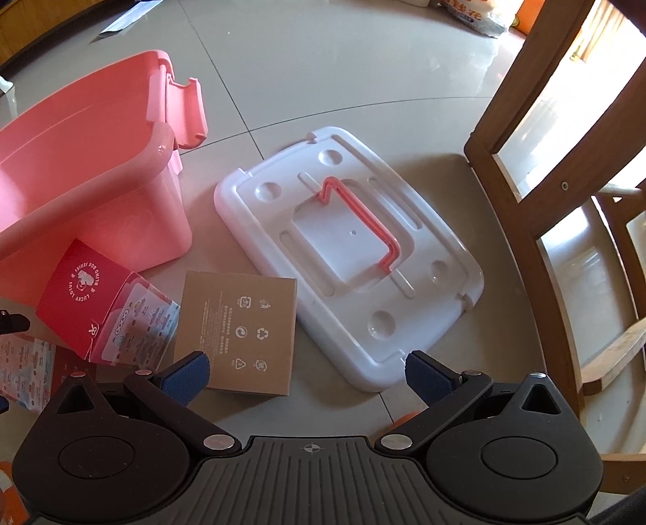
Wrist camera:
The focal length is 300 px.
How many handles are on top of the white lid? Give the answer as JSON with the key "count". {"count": 1}
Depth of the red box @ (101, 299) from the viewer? 16.6 centimeters
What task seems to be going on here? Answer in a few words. Packing boxes into a storage bin
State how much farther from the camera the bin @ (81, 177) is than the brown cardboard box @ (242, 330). 12.0 centimeters
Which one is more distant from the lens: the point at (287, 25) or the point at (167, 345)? the point at (287, 25)
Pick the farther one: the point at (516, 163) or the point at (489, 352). the point at (516, 163)
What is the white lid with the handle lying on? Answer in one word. Floor
